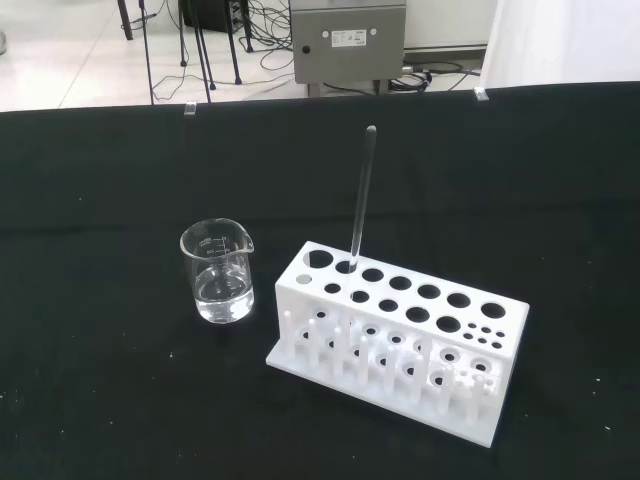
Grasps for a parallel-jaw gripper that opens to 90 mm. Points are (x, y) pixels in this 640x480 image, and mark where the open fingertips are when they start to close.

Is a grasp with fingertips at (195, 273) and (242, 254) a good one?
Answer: No

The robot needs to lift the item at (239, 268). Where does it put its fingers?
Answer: [[175, 265], [260, 250]]

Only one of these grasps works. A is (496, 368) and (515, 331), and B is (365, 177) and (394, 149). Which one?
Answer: B

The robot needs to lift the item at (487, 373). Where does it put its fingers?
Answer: [[354, 203], [399, 147]]

